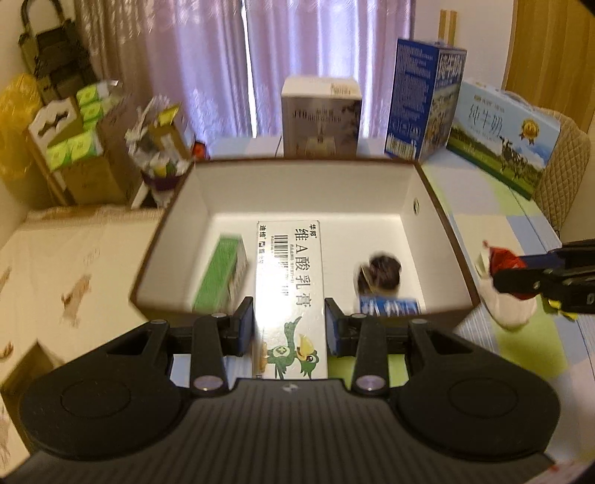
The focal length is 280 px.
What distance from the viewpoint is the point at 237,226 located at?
1.502 ft

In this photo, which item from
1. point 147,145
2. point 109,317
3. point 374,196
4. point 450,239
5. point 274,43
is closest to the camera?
point 450,239

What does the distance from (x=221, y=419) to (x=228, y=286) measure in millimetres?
286

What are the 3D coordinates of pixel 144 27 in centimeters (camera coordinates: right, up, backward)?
(-81.2, 115.8, -104.8)

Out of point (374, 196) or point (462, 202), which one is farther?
point (462, 202)

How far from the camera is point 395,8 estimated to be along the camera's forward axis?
0.932 metres

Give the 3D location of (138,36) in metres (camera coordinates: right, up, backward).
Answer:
(-0.863, 1.129, -1.083)

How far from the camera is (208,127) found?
1527 mm

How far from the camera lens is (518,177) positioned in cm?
49.3

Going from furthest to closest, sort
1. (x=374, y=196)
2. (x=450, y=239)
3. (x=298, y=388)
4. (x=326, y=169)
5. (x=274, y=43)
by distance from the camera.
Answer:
(x=274, y=43), (x=374, y=196), (x=326, y=169), (x=450, y=239), (x=298, y=388)

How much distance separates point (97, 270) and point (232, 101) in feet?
3.714

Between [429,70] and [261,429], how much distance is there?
1.893 ft

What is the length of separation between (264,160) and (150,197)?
36.17 inches

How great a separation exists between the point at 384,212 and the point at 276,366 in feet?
1.268

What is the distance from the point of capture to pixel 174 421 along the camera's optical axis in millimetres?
45

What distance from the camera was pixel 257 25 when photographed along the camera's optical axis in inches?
43.05

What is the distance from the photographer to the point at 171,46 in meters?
1.155

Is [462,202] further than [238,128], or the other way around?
[238,128]

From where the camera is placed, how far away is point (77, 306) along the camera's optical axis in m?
0.647

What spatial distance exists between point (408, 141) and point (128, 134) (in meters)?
0.967

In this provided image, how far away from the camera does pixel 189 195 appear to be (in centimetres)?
38.7

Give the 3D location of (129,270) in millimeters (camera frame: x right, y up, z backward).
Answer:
(-494, -105, -741)

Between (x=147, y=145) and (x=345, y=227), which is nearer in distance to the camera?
(x=345, y=227)
